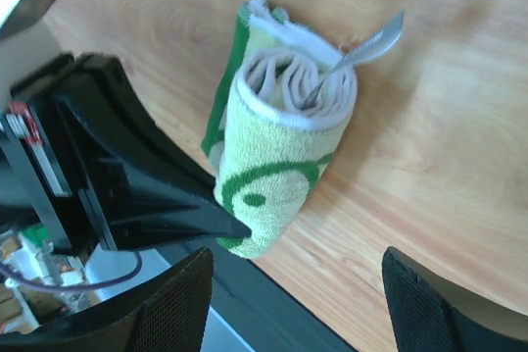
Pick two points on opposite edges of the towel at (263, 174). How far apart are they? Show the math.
True size ≈ 14.0 cm
Edge pixels: (241, 256), (305, 26)
Apparent size = √((305 − 241)² + (256 − 26)²) = 239 px
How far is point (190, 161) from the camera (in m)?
0.222
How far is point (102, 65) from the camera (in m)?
0.185
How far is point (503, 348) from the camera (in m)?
0.061
